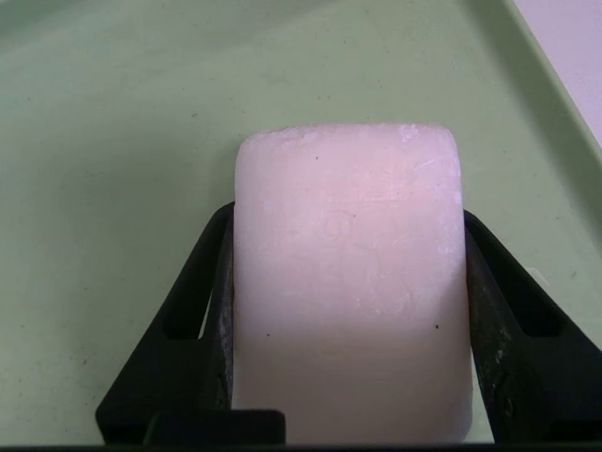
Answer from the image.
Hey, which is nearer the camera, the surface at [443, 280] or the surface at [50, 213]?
the surface at [443, 280]
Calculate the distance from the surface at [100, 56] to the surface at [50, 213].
0.054 metres
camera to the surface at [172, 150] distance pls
0.130 metres
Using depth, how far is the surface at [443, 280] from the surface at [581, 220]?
0.056 metres
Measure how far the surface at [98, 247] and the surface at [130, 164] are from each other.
0.028 metres
